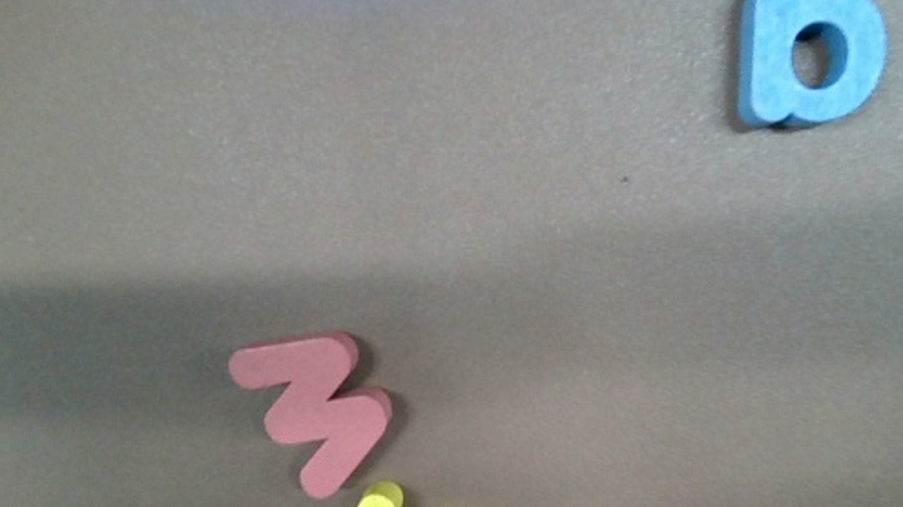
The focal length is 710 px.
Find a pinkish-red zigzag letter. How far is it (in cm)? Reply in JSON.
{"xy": [316, 407], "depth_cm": 14.7}
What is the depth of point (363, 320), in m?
0.151
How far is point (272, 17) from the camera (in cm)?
14.2
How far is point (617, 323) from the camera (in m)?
0.146
